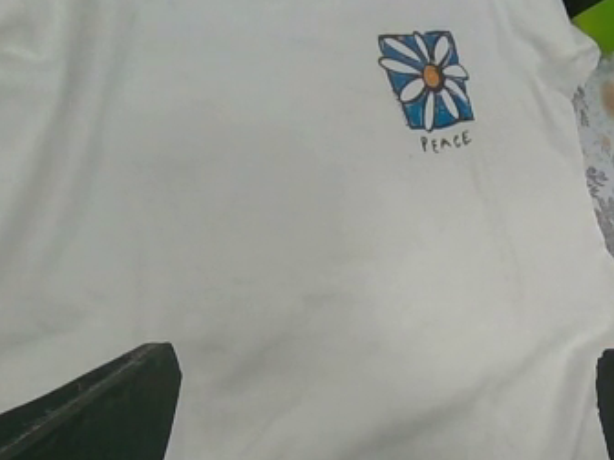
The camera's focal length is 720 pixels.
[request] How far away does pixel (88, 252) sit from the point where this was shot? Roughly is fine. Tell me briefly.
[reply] 0.33 m, roughly.
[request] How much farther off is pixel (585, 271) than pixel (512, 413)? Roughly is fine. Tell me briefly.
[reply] Roughly 0.09 m.
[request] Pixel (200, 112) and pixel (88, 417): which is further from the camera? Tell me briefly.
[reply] It would be pixel (200, 112).
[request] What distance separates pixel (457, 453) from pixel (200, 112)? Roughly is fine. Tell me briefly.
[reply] Roughly 0.25 m in a straight line.
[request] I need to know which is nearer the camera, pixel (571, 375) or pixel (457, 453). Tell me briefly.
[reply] Pixel (457, 453) is in front.
